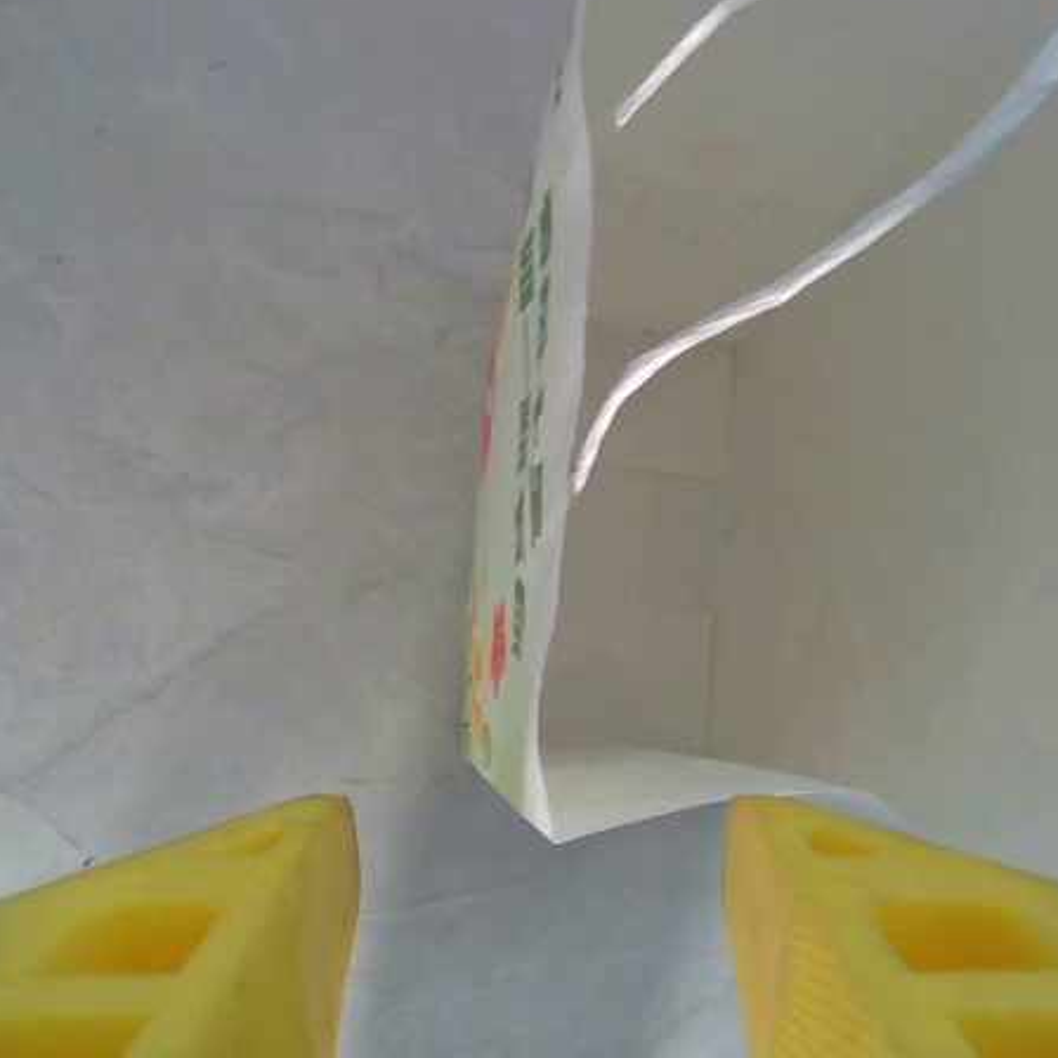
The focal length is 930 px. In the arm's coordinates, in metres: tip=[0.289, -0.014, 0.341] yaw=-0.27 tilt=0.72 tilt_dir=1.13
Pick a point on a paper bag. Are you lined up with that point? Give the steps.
Paper bag: at (766, 537)
Where the gripper would land if it went straight down: (425, 759)
Error right in the image ≈ 0.144 m
Error up in the image ≈ 0.094 m
Image right, in the arm's axes = (cos(yaw), sin(yaw)) = (cos(-0.27), sin(-0.27)) = (0.964, -0.267)
Image up, in the arm's axes = (-sin(yaw), cos(yaw)) = (0.267, 0.964)
Move = error right × image right + error up × image up = 0.144 × (0.964, -0.267) + 0.094 × (0.267, 0.964) = (0.164, 0.052) m
Target = tip + move = (0.289, -0.014) + (0.164, 0.052) = (0.453, 0.038) m
Distance to move = √(0.164² + 0.052²) = 0.172 m
Lined up (within 0.02 m)? 0.172 ≥ 0.02, so no
